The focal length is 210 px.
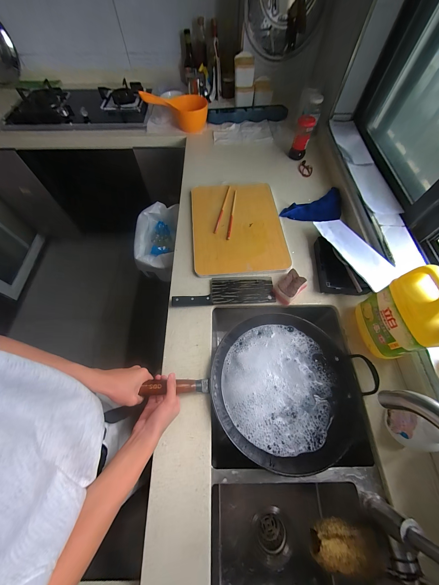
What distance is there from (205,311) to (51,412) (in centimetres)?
37.2

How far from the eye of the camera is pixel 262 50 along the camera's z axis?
3.466 ft

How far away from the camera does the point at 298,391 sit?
1.770 ft

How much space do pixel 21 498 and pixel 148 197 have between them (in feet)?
4.83

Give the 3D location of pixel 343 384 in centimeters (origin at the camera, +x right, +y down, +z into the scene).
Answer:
(31.0, 22.9, 52.9)

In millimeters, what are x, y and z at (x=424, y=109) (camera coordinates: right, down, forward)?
(723, -645, 747)

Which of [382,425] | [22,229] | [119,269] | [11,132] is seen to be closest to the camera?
[382,425]

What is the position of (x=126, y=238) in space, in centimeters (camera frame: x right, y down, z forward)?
(-74.9, -43.3, 169.7)

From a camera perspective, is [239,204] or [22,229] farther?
[22,229]

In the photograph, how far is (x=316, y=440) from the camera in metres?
0.49

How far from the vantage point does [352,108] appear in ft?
2.95

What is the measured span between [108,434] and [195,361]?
0.23m

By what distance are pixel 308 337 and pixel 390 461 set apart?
294 mm

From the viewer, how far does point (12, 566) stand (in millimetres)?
187

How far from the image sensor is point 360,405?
492 mm

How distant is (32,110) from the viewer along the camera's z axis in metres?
1.12

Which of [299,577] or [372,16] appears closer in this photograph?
[299,577]

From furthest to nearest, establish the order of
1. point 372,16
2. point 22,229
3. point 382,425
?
1. point 22,229
2. point 372,16
3. point 382,425

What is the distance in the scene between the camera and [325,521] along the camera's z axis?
40.8 cm

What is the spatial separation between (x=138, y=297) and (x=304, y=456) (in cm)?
185.4

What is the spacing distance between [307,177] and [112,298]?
5.988 feet

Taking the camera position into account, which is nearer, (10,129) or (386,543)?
(386,543)

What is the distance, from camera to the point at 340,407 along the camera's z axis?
51.1 cm
